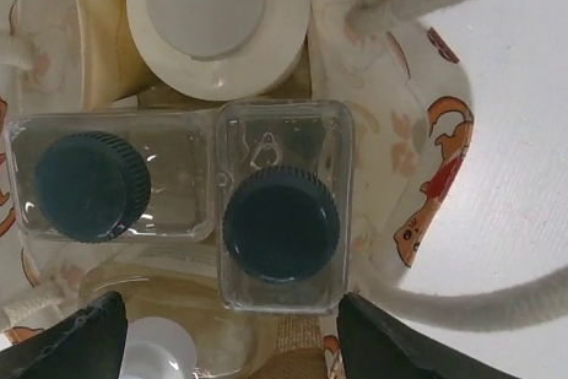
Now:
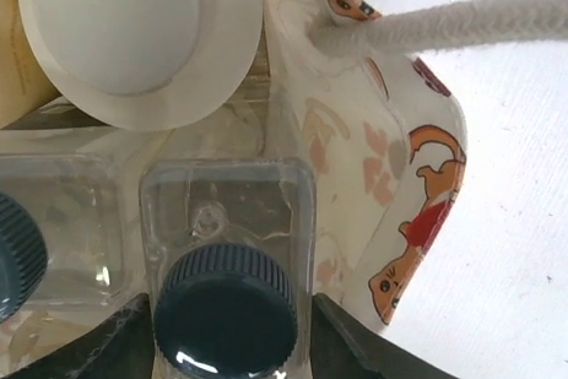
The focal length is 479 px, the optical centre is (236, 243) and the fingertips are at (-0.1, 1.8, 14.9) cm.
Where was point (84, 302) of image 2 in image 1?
[169, 235]
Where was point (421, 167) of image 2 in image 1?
[438, 136]
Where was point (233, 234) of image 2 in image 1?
[286, 163]
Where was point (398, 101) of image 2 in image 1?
[417, 78]
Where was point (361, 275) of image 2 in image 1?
[387, 234]
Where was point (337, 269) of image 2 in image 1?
[368, 238]
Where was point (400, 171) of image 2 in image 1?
[421, 146]
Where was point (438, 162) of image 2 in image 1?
[452, 128]
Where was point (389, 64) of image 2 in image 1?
[409, 39]
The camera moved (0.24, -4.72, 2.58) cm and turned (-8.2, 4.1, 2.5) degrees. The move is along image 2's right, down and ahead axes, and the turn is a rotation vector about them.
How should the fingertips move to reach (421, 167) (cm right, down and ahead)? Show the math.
Same point in image 1: (438, 136)
Lens distortion: small
Without the rotation = (438, 136) rotated by (8.2, -4.1, -2.5) degrees = (400, 57)
Shift in y = 57 - 167 = -110 px
Pixels from centre = 57 - 243 = -186 px
Depth = (focal length * move down - pixels from centre * move ahead) / shift = (479 * (-4.72) - (-186) * 2.58) / (-110) = (-2260.88 - (-479.88)) / (-110) = -1781 / (-110) = 16.2 cm
Right of the camera = (x - centre x) * depth / focal length = (421 - 236) * 16.2 / 479 = 6.3 cm
Down from the camera = (y - centre y) * depth / focal length = (167 - 243) * 16.2 / 479 = -2.6 cm
Offset = (right, down, depth) - fingertips = (6.3, -2.6, 16.2) - (-0.1, 1.8, 14.9) = (6.4, -4.4, 1.3) cm
Would closing now pinch that exact spot? no
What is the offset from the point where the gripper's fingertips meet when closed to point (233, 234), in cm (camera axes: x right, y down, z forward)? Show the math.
Same point in image 1: (286, 163)
Lens distortion: small
Without the rotation = (286, 163) rotated by (8.2, -4.1, -2.5) degrees = (247, 89)
Shift in y = 89 - 234 = -145 px
Pixels from centre = 89 - 243 = -154 px
Depth = (focal length * move down - pixels from centre * move ahead) / shift = (479 * (-4.72) - (-154) * 2.58) / (-145) = (-2260.88 - (-397.32)) / (-145) = -1863.56 / (-145) = 12.9 cm
Right of the camera = (x - centre x) * depth / focal length = (233 - 236) * 12.9 / 479 = -0.1 cm
Down from the camera = (y - centre y) * depth / focal length = (234 - 243) * 12.9 / 479 = -0.2 cm
Offset = (right, down, depth) - fingertips = (-0.1, -0.2, 12.9) - (-0.1, 1.8, 14.9) = (0.0, -2.0, -2.0) cm
Would closing now pinch that exact spot? no
